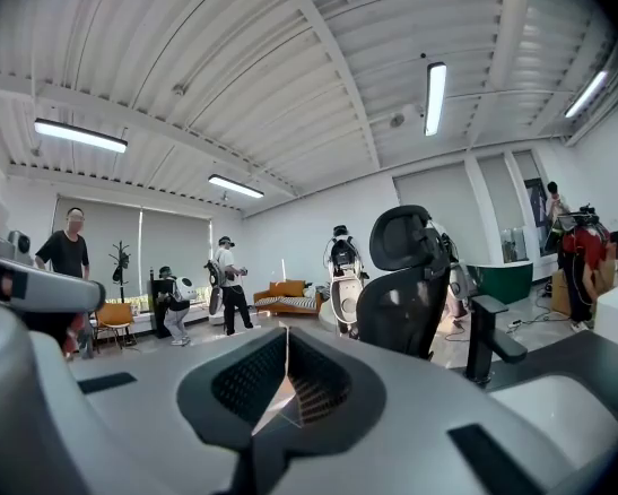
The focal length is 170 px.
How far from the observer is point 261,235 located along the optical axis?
454.0cm

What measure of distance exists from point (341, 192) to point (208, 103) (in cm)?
290.8

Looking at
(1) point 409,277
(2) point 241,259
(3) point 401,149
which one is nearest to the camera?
(1) point 409,277

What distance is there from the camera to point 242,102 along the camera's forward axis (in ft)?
4.782

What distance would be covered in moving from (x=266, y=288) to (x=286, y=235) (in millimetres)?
1533

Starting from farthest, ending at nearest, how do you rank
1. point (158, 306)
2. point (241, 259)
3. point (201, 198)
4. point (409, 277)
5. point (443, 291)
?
point (241, 259)
point (201, 198)
point (158, 306)
point (443, 291)
point (409, 277)

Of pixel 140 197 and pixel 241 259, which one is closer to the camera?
pixel 140 197

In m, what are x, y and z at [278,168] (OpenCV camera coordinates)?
(-0.551, -1.471, 2.977)

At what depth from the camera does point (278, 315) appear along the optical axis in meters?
3.554

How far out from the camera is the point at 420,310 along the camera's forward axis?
51.2 cm

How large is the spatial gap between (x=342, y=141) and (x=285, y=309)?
10.851ft

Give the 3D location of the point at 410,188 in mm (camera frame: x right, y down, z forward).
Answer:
(2016, -1153, 3047)

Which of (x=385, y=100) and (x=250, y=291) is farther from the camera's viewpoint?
(x=250, y=291)

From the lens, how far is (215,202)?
3.902 meters

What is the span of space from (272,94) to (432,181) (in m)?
3.134

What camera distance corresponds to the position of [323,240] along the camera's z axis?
376.1 cm

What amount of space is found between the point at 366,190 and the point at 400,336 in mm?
3350

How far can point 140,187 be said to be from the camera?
2.343 metres

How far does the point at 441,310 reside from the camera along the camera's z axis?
1.899ft

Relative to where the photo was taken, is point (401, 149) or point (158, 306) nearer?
point (158, 306)

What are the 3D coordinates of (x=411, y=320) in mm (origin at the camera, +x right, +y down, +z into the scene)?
(337, 234, 495)

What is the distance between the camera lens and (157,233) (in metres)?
2.824

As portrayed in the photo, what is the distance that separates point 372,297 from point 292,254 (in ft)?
12.309
